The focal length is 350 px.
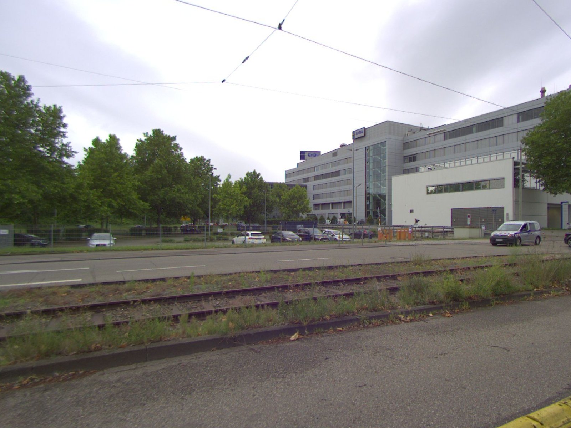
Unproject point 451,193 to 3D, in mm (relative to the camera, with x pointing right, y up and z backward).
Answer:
(26952, 3145, -55854)

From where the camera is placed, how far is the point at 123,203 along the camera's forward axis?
169ft

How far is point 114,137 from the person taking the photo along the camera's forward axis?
156 ft

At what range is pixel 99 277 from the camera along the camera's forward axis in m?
10.1

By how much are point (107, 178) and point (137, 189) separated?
12.4 m

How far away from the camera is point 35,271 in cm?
1140

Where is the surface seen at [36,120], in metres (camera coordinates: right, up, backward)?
(-23.72, 8.54, -34.77)

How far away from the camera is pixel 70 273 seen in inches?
431

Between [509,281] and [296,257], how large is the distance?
8931 millimetres

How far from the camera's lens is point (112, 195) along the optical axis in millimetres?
46983

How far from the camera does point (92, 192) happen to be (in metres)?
44.0

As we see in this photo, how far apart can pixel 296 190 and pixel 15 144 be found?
150 feet

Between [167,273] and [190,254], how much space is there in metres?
5.72

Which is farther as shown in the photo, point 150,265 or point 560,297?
point 150,265

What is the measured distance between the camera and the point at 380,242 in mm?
24223

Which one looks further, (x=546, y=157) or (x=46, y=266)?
(x=546, y=157)

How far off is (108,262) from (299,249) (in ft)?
31.0

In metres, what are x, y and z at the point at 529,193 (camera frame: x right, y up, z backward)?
(35.37, 2.80, -49.34)

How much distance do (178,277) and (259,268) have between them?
2481 mm

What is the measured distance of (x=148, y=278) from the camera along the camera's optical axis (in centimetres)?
943

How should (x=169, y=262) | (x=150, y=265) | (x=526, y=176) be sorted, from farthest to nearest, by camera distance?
(x=526, y=176), (x=169, y=262), (x=150, y=265)

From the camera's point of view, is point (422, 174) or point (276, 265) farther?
point (422, 174)

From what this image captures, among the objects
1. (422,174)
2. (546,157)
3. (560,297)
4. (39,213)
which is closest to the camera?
(560,297)
